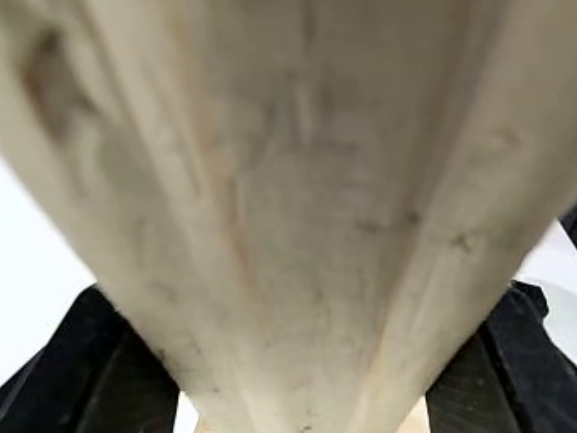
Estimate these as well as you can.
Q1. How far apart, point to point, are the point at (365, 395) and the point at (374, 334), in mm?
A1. Measured point to point, the point at (365, 395) and the point at (374, 334) are 16mm apart.

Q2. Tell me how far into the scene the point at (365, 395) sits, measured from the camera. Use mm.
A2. Seen from the camera, the point at (365, 395) lies at a depth of 75mm.

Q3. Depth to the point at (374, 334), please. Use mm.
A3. Looking through the camera, the point at (374, 334) is about 63mm away.

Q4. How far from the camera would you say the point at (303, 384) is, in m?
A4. The point at (303, 384) sits 0.073m from the camera.

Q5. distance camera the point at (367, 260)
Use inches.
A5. From the viewpoint of this photo, the point at (367, 260) is 2.2in away.

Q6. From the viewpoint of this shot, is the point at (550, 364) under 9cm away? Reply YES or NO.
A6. YES

